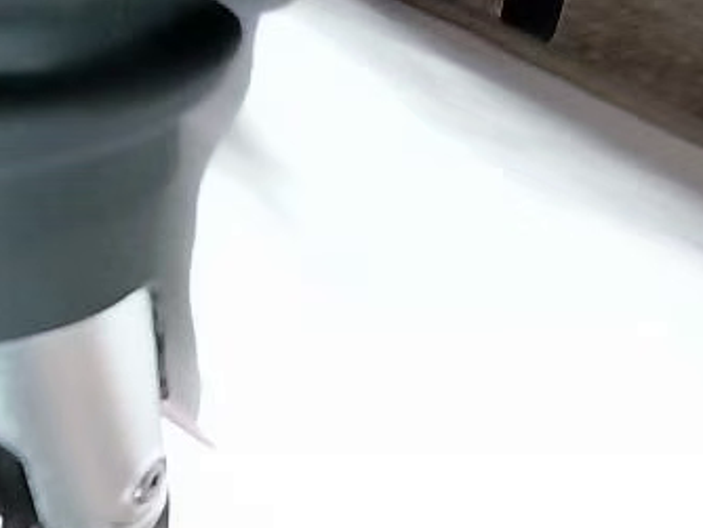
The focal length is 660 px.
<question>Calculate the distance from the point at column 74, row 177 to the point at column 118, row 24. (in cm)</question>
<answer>approx 1.5 cm</answer>
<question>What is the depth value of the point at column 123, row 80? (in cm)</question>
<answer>5.9 cm, roughly.</answer>
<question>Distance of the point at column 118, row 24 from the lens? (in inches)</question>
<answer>Maybe 2.3 in.</answer>
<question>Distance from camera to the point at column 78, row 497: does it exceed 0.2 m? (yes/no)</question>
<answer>No.</answer>
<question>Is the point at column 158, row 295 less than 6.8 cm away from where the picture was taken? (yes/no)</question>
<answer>No.</answer>
